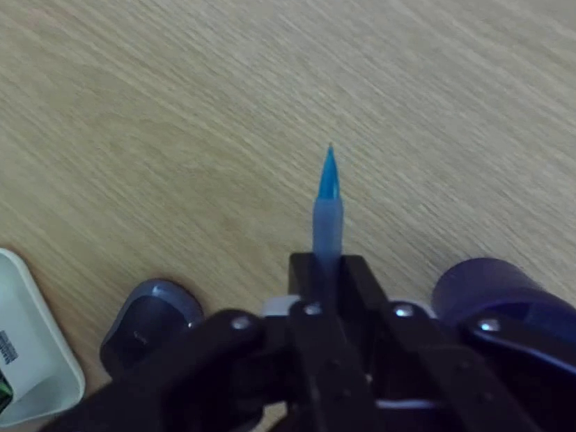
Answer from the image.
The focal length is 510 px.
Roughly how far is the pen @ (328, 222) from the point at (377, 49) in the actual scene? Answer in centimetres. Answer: 16.1 cm
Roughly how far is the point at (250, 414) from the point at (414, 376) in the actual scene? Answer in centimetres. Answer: 4.0 cm
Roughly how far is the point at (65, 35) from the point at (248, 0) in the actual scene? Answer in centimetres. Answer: 12.1 cm
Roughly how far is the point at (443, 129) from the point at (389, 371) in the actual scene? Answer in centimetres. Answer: 19.3 cm
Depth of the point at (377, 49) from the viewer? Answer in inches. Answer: 11.3 in
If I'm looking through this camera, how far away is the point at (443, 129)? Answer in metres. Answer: 0.291 m
